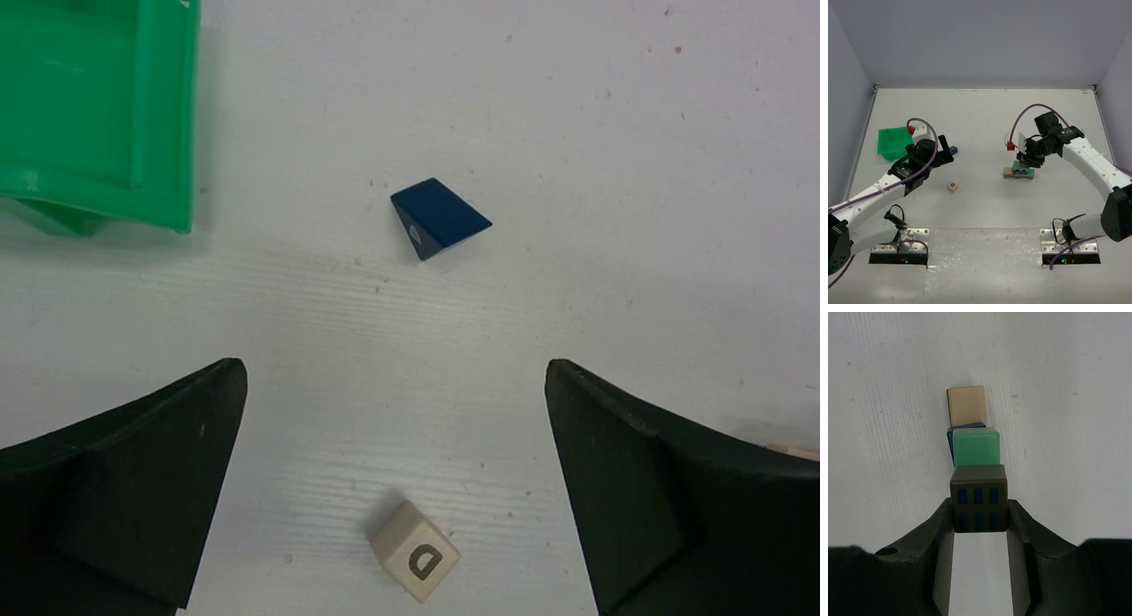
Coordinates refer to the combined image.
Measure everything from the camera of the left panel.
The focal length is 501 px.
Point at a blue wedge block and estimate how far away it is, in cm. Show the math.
Location: (440, 219)
Edges: (405, 229), (463, 199)
Span in pixels = √((463 - 405)² + (229 - 199)²) = 65 px
True span ≈ 3.5 cm
Distance = focal length · true span / span in pixels = 501 · 3.5 / 65 = 27.0 cm
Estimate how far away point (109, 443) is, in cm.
8.6
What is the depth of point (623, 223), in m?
0.321
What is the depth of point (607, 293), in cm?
31.3
